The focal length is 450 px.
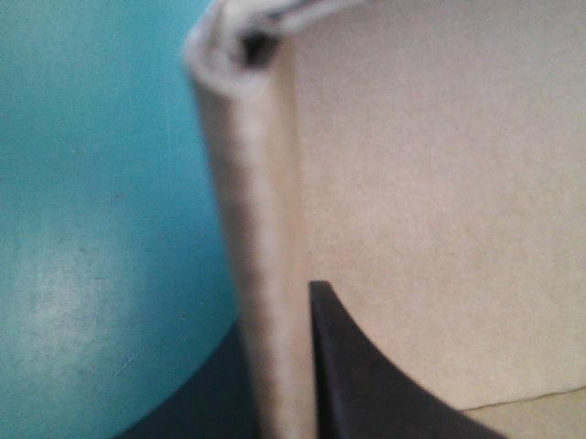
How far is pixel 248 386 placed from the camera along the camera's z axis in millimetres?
72

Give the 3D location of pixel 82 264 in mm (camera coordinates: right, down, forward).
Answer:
(-120, 40, 265)

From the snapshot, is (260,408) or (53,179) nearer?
(260,408)

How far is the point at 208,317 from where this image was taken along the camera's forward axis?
0.877 ft

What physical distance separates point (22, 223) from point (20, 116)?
0.063m

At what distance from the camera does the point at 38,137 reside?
0.269 m

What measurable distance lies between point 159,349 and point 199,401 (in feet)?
0.704

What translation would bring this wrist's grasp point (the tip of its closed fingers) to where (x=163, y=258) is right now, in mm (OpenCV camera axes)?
(-76, 5, 148)

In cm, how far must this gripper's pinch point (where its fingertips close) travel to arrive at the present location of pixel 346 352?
3.9

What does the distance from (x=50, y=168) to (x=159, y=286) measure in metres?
0.094

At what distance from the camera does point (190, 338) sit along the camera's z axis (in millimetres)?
266

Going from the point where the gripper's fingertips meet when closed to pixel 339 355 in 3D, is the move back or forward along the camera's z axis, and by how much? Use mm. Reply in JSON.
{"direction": "back", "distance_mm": 39}

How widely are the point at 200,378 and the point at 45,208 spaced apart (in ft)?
0.758

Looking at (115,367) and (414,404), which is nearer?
(414,404)

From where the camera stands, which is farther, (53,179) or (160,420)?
(53,179)

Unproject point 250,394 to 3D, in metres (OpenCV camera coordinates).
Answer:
(-0.006, 0.030, 0.070)

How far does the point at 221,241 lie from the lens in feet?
0.887

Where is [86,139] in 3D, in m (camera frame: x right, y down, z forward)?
(-0.120, -0.034, 0.271)

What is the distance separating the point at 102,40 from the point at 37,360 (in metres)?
0.191

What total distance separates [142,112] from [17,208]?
0.090 meters

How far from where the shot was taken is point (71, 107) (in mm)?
271

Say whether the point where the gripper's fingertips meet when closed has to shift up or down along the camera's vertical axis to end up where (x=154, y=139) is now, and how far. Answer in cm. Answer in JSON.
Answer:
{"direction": "up", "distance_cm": 6.6}

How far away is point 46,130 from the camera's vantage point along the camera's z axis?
0.270 metres

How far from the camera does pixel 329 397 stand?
70 mm

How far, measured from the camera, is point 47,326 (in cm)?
26.2
